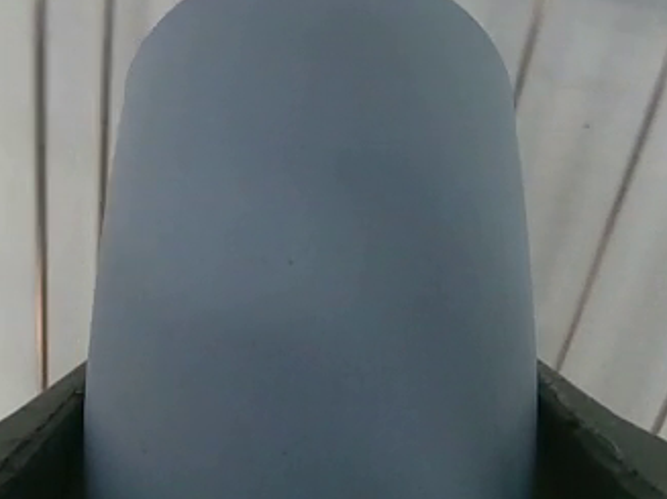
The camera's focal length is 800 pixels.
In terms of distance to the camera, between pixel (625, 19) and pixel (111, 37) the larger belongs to pixel (111, 37).
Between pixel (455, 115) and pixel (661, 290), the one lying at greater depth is pixel (661, 290).
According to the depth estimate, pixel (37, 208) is 29.2 cm from the camera.
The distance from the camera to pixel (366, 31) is 12.0 cm.
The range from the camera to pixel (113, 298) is 11.3 cm.
